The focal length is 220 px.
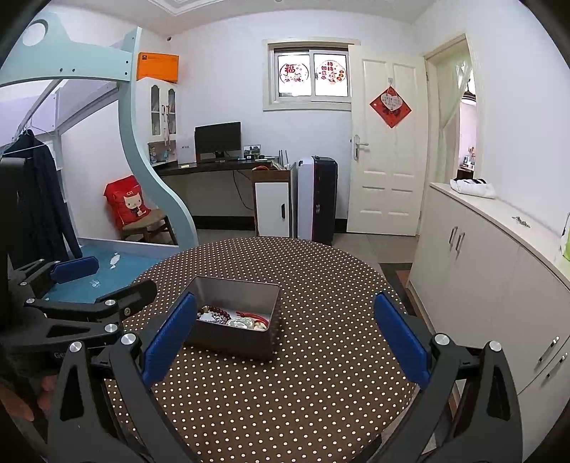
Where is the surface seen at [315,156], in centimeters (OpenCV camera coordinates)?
(30.3, -75.5, 208.5)

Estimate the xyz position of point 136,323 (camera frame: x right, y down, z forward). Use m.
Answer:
(-0.267, 0.164, 0.308)

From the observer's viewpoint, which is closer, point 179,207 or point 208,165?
point 179,207

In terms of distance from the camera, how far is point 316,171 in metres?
1.74

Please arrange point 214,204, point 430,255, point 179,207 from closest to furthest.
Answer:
point 179,207 < point 430,255 < point 214,204

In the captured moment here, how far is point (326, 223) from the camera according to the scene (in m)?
1.92

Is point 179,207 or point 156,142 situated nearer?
point 179,207

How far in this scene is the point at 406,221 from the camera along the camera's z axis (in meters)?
2.14

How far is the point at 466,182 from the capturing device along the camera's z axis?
0.88 meters

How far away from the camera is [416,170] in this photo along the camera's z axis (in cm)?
191.2

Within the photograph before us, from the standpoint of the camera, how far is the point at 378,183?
204.8 centimetres

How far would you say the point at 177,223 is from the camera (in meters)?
0.90

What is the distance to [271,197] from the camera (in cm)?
171.9

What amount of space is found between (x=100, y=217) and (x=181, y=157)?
116.4 cm

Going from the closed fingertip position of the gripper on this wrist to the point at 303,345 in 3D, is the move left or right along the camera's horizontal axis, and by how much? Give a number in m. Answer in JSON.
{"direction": "right", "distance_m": 0.026}

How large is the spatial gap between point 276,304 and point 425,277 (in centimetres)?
121.4

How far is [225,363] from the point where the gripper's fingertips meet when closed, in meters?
0.21

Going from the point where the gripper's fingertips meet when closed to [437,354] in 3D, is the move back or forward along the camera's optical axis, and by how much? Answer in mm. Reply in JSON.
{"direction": "back", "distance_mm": 71}

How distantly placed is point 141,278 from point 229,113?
2109 mm

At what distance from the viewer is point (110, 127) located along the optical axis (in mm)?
1297

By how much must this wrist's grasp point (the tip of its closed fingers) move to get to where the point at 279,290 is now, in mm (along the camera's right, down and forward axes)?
(-8, 46, 179)

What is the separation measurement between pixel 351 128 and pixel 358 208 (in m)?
0.84

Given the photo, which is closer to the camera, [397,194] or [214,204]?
[397,194]

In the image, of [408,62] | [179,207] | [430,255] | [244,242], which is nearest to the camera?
[244,242]

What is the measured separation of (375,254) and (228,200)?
1.68 metres

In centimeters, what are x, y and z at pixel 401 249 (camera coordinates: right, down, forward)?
(115.7, 16.7, 195.8)

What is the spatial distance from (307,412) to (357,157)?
213.6 centimetres
